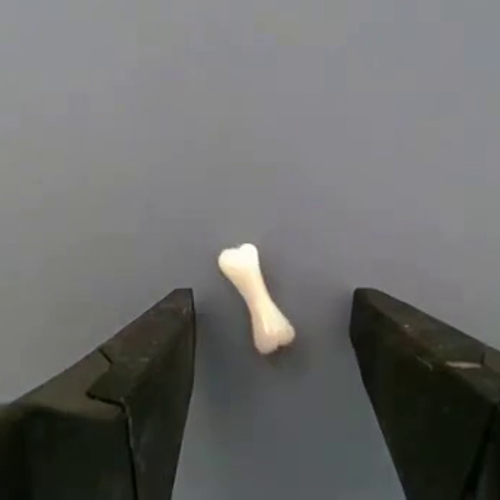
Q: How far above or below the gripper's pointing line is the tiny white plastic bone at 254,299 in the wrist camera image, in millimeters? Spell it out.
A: up by two millimetres
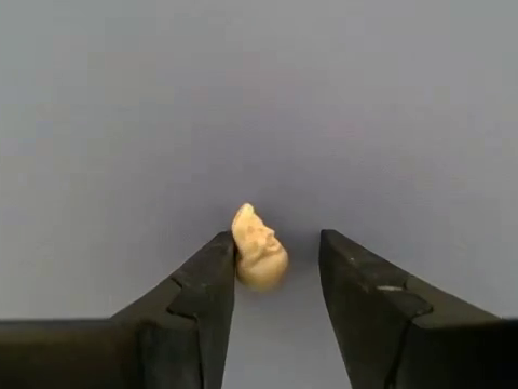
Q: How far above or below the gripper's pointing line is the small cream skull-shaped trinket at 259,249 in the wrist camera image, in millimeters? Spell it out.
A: up by six millimetres
